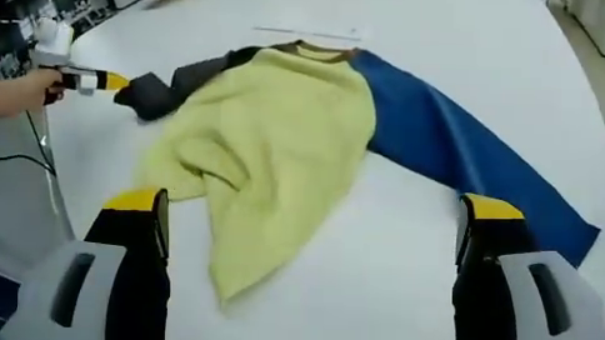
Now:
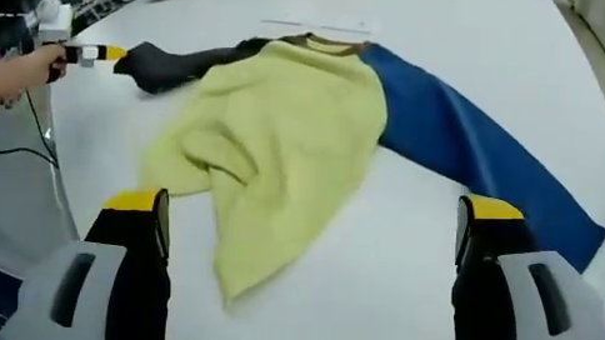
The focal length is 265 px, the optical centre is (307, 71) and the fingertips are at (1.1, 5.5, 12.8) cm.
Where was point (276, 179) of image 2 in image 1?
[268, 185]
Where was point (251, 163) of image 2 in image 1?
[243, 169]
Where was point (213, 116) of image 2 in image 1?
[206, 124]
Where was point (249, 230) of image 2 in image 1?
[242, 234]
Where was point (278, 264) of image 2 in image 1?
[270, 267]
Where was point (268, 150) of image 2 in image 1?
[259, 157]
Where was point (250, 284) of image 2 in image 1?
[244, 286]
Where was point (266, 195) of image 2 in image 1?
[258, 200]
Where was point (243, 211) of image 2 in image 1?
[236, 216]
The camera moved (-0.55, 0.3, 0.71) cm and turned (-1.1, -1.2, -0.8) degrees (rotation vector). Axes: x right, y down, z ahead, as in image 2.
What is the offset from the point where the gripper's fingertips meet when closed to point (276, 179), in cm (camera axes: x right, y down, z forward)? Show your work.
Match in image 1: (268, 185)
Lens distortion: small
With the camera's turn undone = (268, 185) rotated by (1.1, 1.2, 0.8) degrees = (272, 178)
Disparity in x = 272 - 276 = -4 px, too small to triangulate
Depth by eye ≈ 24.3 cm
Right of the camera ≈ -3.0 cm
Down from the camera ≈ 10.5 cm
From the fingertips = (right, down, depth) - fingertips = (-3.0, 10.5, 24.3) - (1.1, 5.5, 12.8) = (-4.1, 5.0, 11.5) cm
Would closing now pinch that exact spot? no
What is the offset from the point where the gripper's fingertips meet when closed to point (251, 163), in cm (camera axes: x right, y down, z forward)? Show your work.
Match in image 1: (243, 169)
Lens distortion: small
With the camera's turn undone = (243, 169) rotated by (1.1, 1.2, 0.8) degrees = (248, 162)
Disparity in x = 248 - 251 = -3 px, too small to triangulate
Depth by eye ≈ 26.3 cm
Right of the camera ≈ -5.9 cm
Down from the camera ≈ 9.6 cm
From the fingertips = (right, down, depth) - fingertips = (-5.9, 9.6, 26.3) - (1.1, 5.5, 12.8) = (-7.0, 4.1, 13.5) cm
Would closing now pinch that exact spot? no
